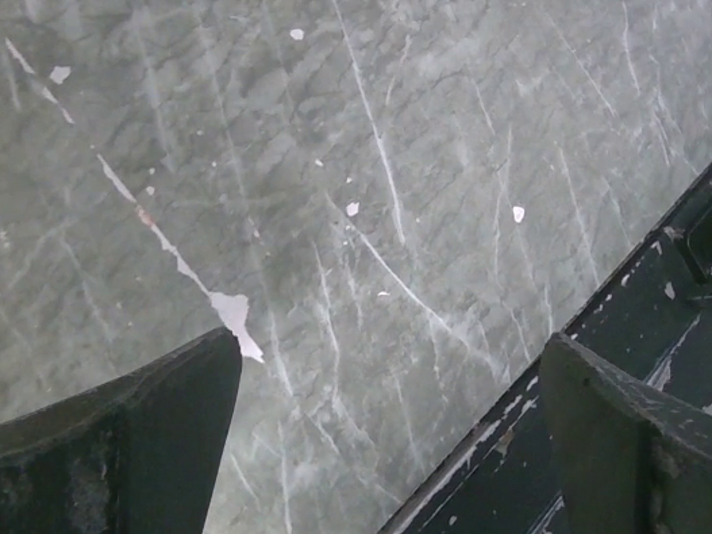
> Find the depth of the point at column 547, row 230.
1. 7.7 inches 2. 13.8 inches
2
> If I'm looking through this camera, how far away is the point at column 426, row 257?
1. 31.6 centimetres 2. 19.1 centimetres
1
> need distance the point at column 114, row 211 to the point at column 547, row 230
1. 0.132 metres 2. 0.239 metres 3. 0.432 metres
2
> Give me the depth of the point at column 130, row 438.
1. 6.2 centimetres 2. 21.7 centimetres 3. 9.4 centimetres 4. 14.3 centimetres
3
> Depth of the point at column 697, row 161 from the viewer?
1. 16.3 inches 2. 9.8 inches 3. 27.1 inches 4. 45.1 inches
1
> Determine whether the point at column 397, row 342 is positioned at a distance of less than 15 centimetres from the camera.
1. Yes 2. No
2
